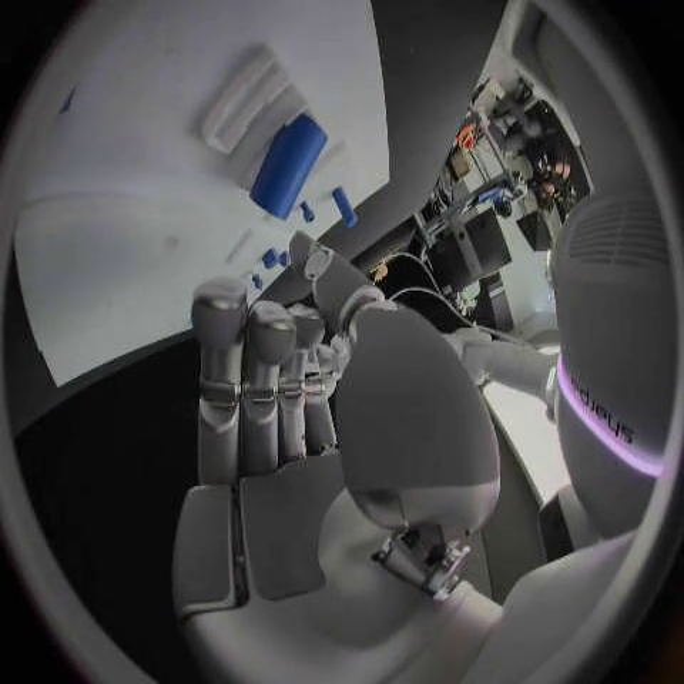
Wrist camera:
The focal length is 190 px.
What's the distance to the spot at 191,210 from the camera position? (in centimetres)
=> About 11.5 centimetres.
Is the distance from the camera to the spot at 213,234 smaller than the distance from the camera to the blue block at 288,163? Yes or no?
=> No.
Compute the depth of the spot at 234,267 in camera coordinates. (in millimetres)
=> About 235 millimetres.
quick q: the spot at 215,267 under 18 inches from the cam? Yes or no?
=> Yes.
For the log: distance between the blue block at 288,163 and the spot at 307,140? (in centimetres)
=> About 1.7 centimetres.
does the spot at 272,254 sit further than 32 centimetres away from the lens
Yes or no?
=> No.
